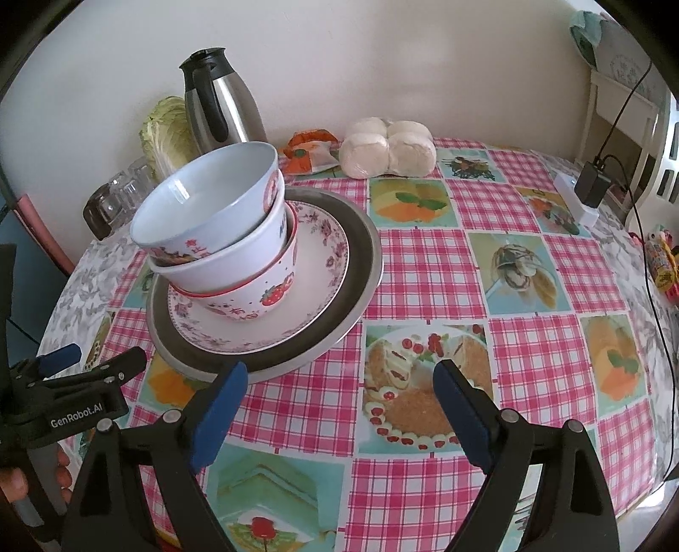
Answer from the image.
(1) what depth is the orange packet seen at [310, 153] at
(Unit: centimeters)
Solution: About 37.9 centimeters.
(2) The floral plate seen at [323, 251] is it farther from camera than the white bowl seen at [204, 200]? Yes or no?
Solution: Yes.
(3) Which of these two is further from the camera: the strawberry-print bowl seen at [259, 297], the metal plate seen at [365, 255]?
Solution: The metal plate, I'd say.
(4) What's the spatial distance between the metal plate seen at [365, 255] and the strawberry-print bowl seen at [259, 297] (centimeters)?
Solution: Just about 9.2 centimeters.
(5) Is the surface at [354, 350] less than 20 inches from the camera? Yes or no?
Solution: Yes.
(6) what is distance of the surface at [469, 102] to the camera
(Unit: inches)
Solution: Approximately 15.6 inches.
